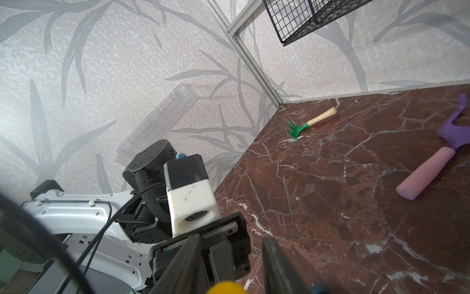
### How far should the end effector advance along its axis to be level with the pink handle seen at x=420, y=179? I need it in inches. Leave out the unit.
6.4

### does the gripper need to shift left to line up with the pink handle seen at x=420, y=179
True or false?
false

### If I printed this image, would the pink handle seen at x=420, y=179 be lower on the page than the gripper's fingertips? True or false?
false

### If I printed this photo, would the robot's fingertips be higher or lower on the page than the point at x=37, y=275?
higher

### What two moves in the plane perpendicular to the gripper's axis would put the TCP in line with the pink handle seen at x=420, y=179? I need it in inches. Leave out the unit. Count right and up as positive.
12.4, -3.0

